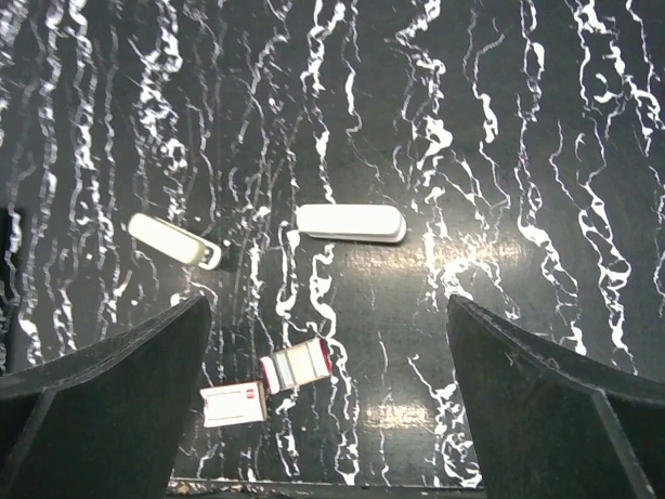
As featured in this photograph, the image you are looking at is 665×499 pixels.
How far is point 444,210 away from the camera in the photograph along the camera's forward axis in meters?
0.434

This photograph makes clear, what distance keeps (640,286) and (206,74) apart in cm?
52.4

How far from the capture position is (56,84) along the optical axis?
1.902ft

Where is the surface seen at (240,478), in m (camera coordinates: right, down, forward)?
(-0.097, 0.243, 0.445)

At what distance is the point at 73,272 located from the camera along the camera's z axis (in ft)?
1.740

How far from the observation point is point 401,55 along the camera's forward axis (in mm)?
468

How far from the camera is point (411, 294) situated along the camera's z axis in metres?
0.431

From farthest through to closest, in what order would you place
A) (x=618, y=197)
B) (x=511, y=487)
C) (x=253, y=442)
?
1. (x=253, y=442)
2. (x=618, y=197)
3. (x=511, y=487)

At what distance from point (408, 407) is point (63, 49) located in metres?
0.650

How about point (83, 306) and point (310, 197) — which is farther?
point (83, 306)

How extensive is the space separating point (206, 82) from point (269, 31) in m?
0.099

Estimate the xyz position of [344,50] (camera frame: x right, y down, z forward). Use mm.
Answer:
(14, -228, 485)

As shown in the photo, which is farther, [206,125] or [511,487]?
[206,125]

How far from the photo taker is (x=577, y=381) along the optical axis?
0.076 meters

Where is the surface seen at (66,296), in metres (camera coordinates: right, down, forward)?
(-0.334, 0.059, 0.527)

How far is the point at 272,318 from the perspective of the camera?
461 millimetres

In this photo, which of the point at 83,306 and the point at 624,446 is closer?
the point at 624,446

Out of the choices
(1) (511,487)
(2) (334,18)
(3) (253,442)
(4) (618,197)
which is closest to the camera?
(1) (511,487)

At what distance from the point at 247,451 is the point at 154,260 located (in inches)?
9.58

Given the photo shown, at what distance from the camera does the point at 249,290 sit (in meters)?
0.472

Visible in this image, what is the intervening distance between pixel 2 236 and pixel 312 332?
0.446m

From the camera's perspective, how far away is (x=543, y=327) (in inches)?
15.67

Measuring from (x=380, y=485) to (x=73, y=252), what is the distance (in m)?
0.457
